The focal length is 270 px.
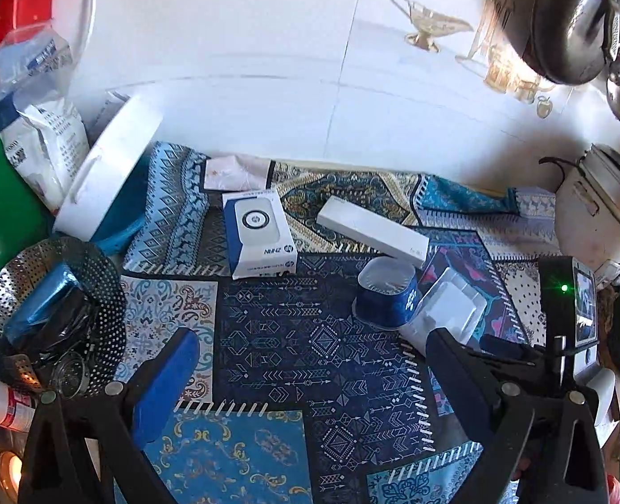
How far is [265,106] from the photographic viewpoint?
31.8cm

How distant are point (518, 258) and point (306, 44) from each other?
0.498 metres

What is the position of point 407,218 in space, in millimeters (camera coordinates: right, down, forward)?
(154, -53, 414)

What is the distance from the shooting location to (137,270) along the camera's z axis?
27.9 centimetres

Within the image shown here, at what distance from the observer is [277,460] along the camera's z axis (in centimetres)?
18.6

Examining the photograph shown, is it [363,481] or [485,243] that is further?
[485,243]

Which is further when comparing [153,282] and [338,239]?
[338,239]

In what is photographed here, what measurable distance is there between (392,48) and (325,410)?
414 mm

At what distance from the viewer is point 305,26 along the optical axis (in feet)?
0.787

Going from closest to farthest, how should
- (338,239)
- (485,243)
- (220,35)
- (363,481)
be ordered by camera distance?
(363,481) < (220,35) < (338,239) < (485,243)

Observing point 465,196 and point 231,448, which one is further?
point 465,196

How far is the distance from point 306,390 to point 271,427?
1.93 inches

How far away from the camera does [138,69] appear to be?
0.239 m

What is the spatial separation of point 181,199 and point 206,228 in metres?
0.051

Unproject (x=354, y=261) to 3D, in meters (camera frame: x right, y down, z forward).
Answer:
(0.055, 0.011, 0.342)

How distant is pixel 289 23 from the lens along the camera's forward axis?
235 millimetres

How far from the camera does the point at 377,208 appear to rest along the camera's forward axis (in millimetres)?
417

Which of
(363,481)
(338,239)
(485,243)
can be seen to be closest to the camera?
(363,481)

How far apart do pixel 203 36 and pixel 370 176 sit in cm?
30.2

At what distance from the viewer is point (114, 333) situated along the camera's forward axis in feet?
0.596

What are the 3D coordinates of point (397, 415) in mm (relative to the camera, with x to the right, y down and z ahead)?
(86, 161, 225)

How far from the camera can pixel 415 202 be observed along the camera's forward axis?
440 mm

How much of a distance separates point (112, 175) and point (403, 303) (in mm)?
298
